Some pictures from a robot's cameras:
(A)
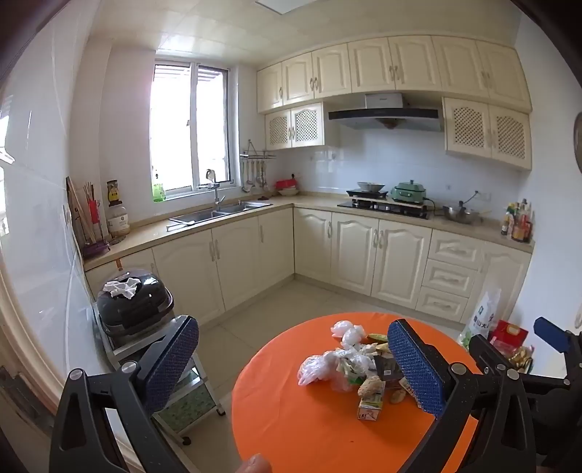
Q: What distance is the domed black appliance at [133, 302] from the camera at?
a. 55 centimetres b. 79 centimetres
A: a. 55 centimetres
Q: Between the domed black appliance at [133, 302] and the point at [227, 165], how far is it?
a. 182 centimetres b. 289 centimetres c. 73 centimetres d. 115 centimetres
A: a. 182 centimetres
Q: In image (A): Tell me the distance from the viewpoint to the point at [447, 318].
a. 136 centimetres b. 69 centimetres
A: a. 136 centimetres
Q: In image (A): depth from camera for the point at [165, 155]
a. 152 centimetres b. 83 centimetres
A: a. 152 centimetres
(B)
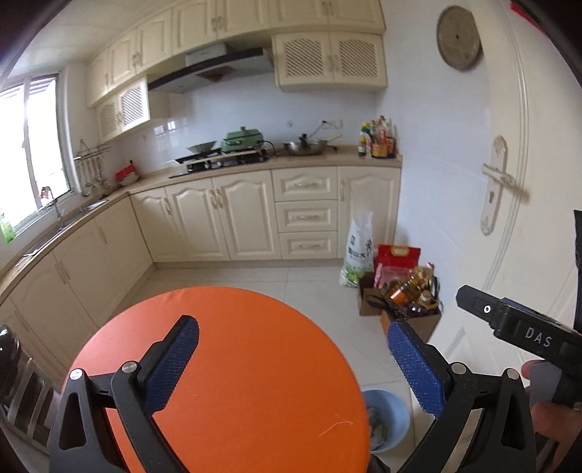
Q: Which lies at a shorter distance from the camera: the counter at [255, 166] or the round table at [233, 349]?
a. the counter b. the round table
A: b. the round table
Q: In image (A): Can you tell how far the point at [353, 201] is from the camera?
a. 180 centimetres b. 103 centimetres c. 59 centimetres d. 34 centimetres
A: a. 180 centimetres
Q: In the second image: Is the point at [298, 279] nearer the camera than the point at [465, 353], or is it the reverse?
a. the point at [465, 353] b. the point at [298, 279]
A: a. the point at [465, 353]
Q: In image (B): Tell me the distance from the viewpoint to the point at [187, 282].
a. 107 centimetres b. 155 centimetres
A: b. 155 centimetres
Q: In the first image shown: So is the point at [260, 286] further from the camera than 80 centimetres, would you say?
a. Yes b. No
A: a. Yes
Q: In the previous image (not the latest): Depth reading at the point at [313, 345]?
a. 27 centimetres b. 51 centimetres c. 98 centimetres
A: b. 51 centimetres
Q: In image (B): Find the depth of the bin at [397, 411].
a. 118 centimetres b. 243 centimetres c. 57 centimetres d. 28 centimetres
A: c. 57 centimetres
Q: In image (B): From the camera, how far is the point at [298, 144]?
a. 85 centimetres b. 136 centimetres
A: b. 136 centimetres
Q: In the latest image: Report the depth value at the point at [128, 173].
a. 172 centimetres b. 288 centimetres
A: a. 172 centimetres
